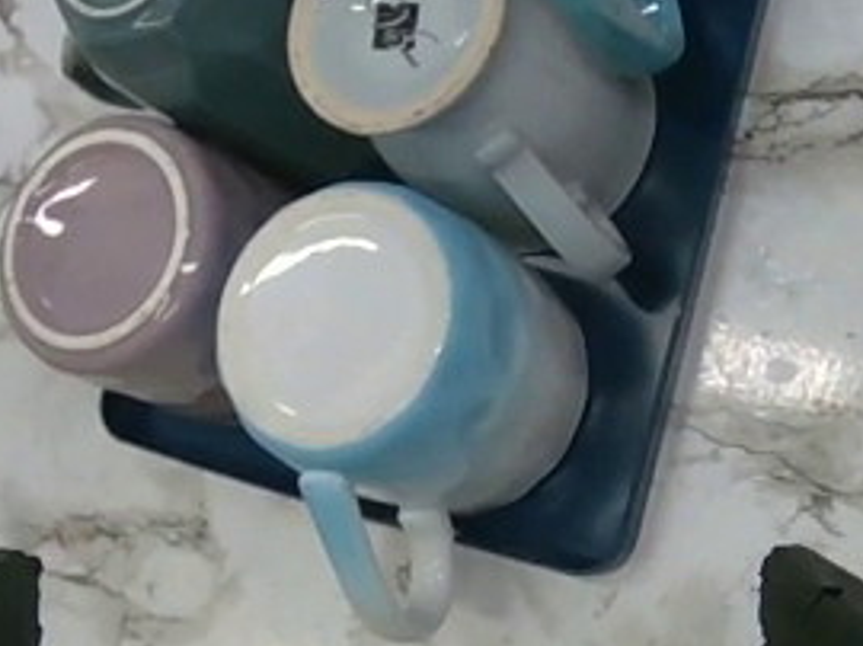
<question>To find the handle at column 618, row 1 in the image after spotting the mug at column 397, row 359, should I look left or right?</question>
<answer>right</answer>
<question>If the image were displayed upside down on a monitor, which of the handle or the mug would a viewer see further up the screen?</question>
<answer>the mug</answer>
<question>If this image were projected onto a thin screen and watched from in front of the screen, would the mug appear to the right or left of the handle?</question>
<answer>left</answer>
